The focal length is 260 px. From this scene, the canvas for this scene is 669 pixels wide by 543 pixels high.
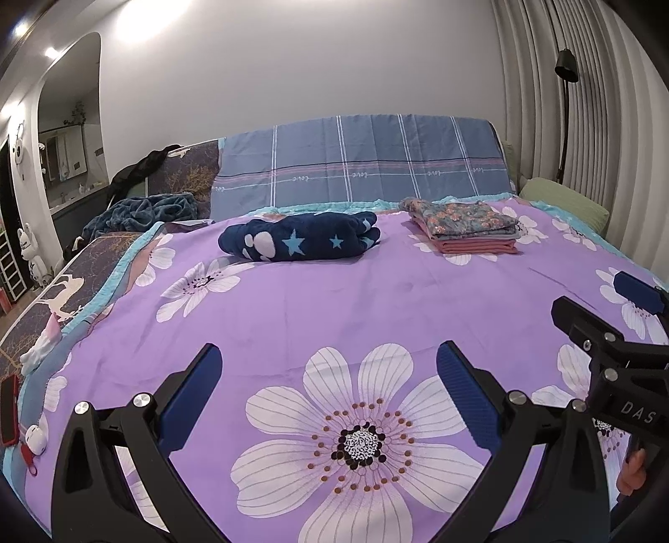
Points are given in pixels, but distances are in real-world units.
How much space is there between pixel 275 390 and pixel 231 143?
1215 mm

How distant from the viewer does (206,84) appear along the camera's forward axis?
1051 millimetres

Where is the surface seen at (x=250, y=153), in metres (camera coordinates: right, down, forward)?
(-0.380, -0.558, 1.080)

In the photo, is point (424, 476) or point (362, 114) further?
point (362, 114)

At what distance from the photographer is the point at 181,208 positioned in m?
1.01

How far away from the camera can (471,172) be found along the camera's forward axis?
106.3cm

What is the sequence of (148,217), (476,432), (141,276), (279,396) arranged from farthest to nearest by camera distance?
(148,217) > (141,276) > (279,396) > (476,432)

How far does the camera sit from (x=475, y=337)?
0.30 meters

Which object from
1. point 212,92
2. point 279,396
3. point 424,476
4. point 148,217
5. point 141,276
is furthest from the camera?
point 212,92

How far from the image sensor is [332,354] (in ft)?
1.02

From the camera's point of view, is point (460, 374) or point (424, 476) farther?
point (424, 476)

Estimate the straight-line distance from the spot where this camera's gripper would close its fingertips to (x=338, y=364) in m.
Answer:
0.18

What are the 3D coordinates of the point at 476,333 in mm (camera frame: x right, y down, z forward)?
(201, 85, 307)

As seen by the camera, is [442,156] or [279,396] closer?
[279,396]

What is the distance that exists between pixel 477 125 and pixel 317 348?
1430mm

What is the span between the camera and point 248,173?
3.443ft

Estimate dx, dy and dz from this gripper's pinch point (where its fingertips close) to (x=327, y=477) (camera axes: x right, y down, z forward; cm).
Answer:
(-0.3, 15.0, 4.7)

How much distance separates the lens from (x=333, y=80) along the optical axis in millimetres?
1095

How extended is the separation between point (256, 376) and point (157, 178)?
1332 millimetres

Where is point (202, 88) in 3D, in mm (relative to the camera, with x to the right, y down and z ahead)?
(-737, -1054, 1059)

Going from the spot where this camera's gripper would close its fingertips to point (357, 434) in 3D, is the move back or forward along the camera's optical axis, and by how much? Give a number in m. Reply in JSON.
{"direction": "forward", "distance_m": 0.087}

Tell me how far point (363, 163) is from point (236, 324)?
3.076 ft

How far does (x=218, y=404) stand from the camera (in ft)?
0.83

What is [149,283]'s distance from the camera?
21.57 inches

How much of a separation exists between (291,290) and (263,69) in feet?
4.33

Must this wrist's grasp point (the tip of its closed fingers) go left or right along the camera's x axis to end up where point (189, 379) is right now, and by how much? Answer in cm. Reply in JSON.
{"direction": "left", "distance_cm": 5.2}

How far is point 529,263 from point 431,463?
17.65 inches
